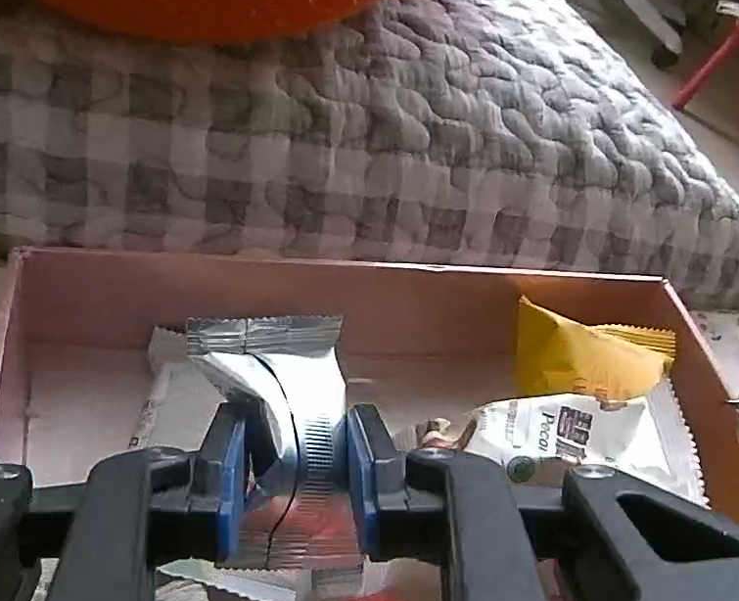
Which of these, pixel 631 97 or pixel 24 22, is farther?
pixel 631 97

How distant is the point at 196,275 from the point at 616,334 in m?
0.152

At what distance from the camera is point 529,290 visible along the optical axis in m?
0.266

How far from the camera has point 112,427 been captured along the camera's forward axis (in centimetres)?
21.7

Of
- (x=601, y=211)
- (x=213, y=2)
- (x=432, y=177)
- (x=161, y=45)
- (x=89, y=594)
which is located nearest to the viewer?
(x=89, y=594)

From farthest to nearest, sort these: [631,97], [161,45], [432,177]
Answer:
[631,97]
[432,177]
[161,45]

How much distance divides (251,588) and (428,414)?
105 millimetres

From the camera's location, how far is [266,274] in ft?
0.756

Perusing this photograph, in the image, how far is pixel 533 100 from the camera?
318 millimetres

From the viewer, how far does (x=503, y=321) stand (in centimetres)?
27.1

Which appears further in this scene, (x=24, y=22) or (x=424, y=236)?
(x=424, y=236)

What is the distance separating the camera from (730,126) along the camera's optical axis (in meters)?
1.484

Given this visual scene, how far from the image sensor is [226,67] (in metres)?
0.265

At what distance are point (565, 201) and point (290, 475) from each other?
0.224 m

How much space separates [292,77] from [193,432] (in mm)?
145

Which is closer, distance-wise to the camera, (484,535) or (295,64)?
(484,535)

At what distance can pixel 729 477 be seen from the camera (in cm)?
24.5

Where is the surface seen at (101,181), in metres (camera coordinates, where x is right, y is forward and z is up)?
(-0.097, 0.248, 0.043)

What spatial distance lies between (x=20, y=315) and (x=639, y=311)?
23.3 centimetres

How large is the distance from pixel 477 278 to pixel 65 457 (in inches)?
5.93

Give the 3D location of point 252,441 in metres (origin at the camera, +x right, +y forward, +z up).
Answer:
(-0.022, 0.135, -0.027)

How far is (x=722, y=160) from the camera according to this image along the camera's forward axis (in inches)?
52.55

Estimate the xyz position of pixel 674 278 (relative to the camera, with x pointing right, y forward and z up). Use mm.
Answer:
(158, 352, 9)
